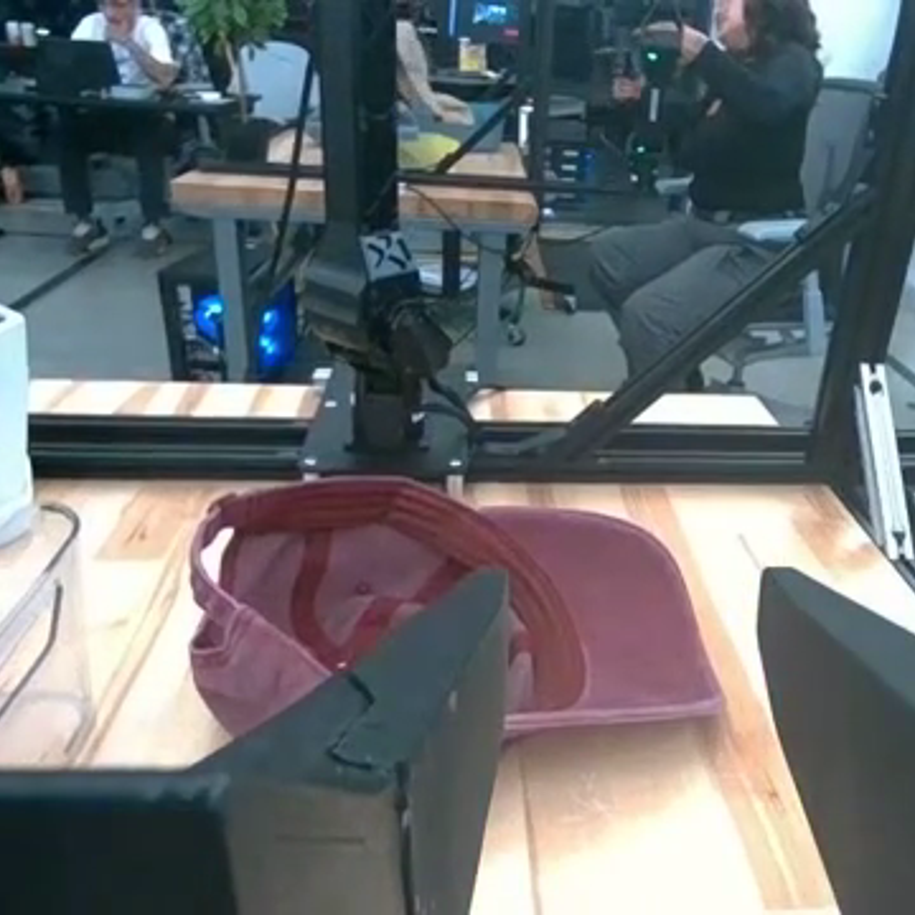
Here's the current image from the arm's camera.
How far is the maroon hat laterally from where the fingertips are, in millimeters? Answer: Left 138 mm.
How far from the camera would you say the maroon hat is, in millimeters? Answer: 492 mm.
